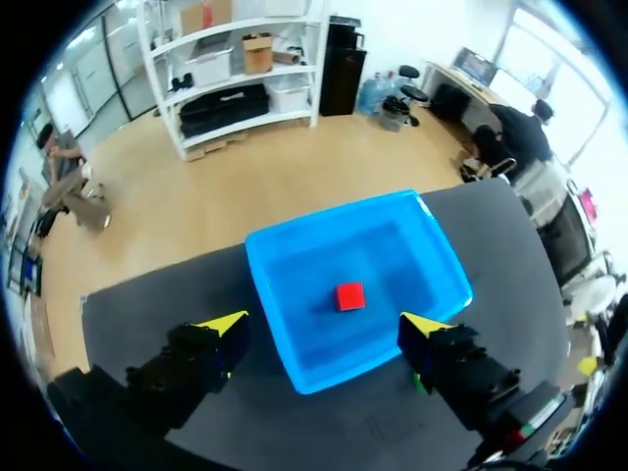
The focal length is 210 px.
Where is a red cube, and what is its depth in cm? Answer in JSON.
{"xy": [350, 297], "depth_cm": 22.5}
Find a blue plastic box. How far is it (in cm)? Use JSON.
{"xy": [263, 295], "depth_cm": 17.9}
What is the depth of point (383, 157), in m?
1.445
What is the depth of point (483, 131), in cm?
120.3
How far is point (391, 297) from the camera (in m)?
0.259
